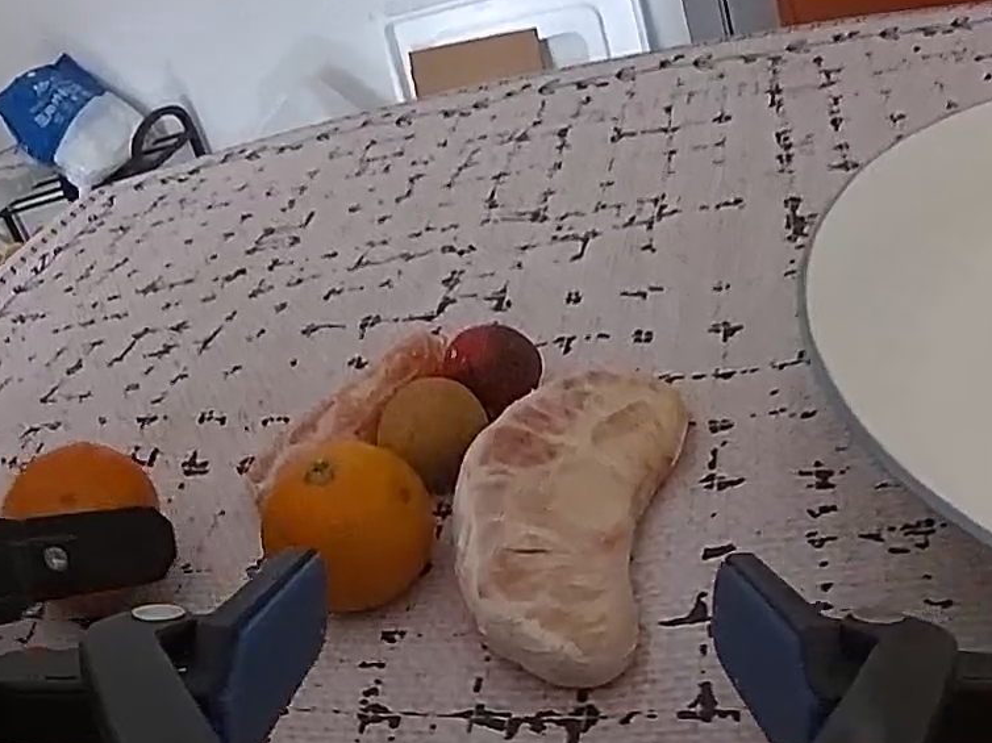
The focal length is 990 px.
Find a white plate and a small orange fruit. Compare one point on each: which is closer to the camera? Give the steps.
White plate: pixel (924, 257), depth ≈ 22.1 cm
Small orange fruit: pixel (346, 500), depth ≈ 20.0 cm
Comparison: 20.0 < 22.1
Closer to the camera: small orange fruit
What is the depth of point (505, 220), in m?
0.354
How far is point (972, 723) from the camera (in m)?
0.078
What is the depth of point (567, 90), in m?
0.468
